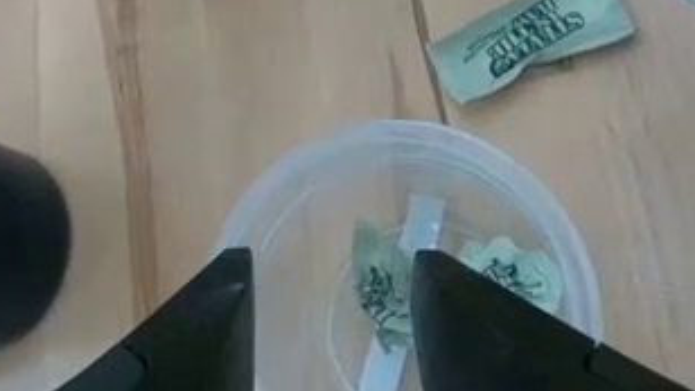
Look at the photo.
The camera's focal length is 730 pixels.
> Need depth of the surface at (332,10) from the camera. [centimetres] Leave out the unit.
27.6
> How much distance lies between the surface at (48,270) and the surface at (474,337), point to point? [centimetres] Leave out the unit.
24.2
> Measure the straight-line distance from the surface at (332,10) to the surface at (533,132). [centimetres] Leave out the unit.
8.9
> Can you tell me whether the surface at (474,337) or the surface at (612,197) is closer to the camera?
surface at (474,337)
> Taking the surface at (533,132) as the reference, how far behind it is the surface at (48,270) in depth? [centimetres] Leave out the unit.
4.1
